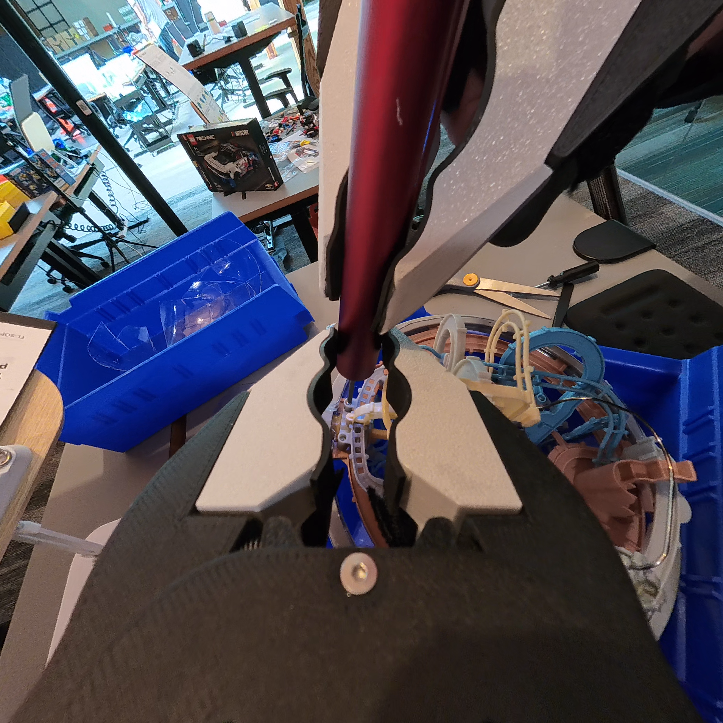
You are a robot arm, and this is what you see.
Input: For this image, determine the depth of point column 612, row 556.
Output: approximately 5.5 centimeters
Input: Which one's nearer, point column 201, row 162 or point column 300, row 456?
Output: point column 300, row 456
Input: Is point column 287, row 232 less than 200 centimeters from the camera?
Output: no
